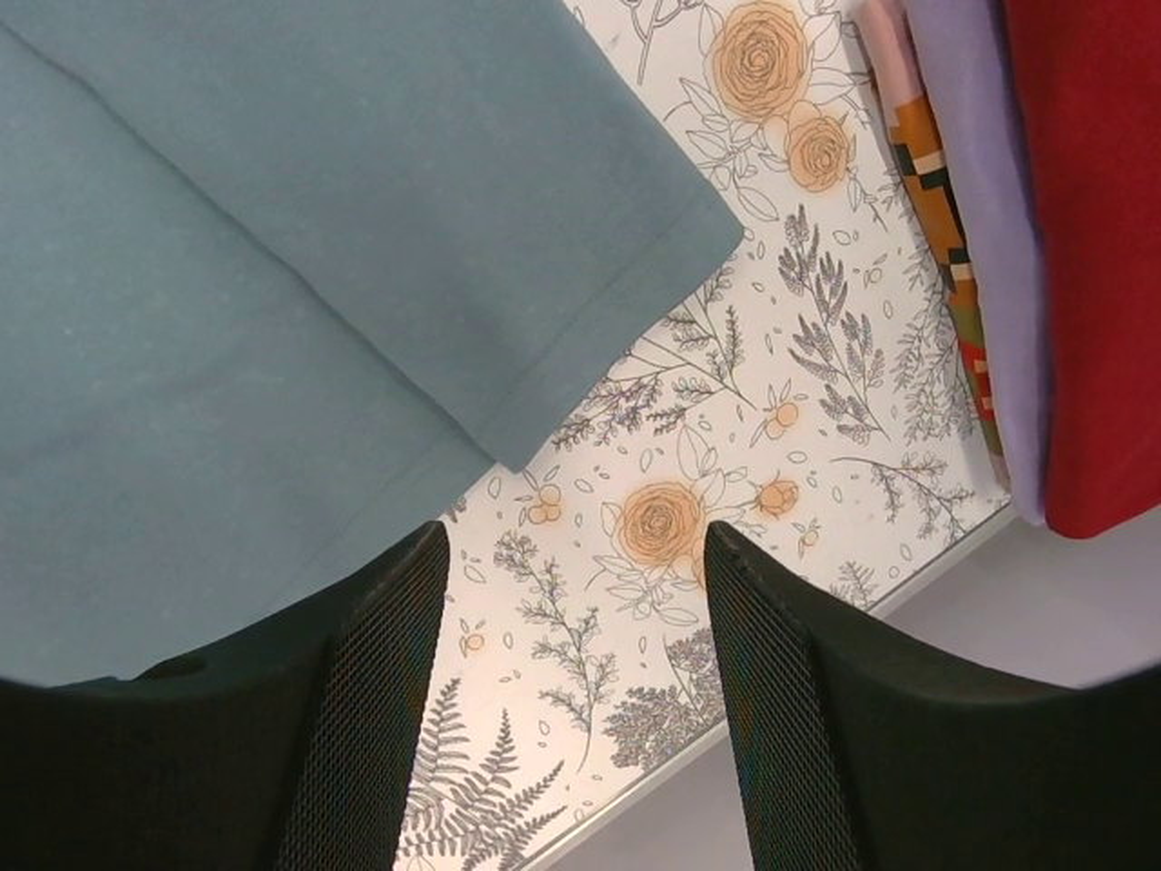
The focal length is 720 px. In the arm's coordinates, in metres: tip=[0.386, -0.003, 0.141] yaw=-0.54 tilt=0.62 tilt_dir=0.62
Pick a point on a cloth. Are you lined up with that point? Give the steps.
Cloth: pixel (962, 46)
Where the gripper would land, going straight down: (486, 396)
Error right in the image ≈ 0.151 m
Error up in the image ≈ 0.116 m
Image right, in the arm's axes = (cos(yaw), sin(yaw)) = (cos(-0.54), sin(-0.54)) = (0.858, -0.514)
Image up, in the arm's axes = (-sin(yaw), cos(yaw)) = (0.514, 0.858)
Move = error right · image right + error up · image up = 0.151 · (0.858, -0.514) + 0.116 · (0.514, 0.858) = (0.189, 0.022) m
Target = tip + move = (0.386, -0.003) + (0.189, 0.022) = (0.575, 0.019) m
Distance to move = √(0.189² + 0.022²) = 0.190 m
Lined up (within 0.02 m)? 0.190 ≥ 0.02, so no
